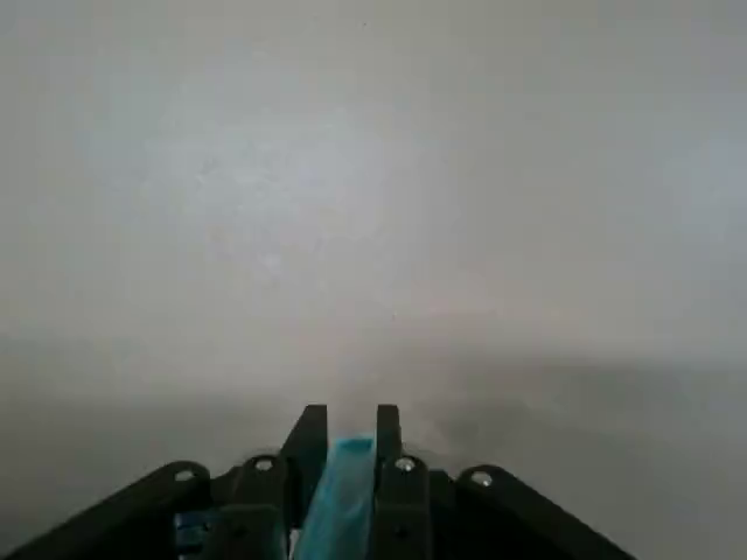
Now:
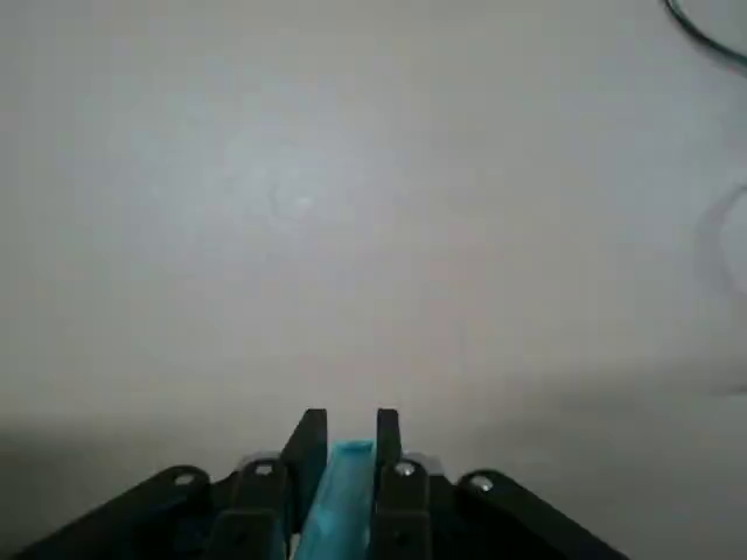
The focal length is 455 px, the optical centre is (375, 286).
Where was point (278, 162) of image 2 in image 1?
[222, 199]
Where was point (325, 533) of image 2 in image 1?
moved
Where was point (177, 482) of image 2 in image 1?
on the gripper
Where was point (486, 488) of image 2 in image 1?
on the gripper
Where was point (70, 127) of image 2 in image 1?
out of view
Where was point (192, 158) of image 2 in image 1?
[84, 168]
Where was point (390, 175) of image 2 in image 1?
[403, 251]
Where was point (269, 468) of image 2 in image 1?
on the gripper
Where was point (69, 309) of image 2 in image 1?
out of view
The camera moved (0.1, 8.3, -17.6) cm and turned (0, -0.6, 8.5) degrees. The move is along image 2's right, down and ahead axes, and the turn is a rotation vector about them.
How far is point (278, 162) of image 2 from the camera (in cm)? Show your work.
Same point in image 1: (222, 199)
Lens distortion: small
With the camera's turn undone = (222, 199) rotated by (0, 0.6, -8.5) degrees = (216, 222)
Disparity in x = 216 - 278 = -62 px
Pixels from centre = 216 - 375 = -159 px
Depth = (focal length × move right - pixels from centre × move ahead) / disparity = (455 × 0.1 - (-159) × (-17.6)) / (-62) = (45.5 - 2798.4) / (-62) = -2752.9 / (-62) = 44.4 cm
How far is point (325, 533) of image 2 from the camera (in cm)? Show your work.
Same point in image 1: it moved, so can't triangulate
Estimated depth ≈ 11.9 cm
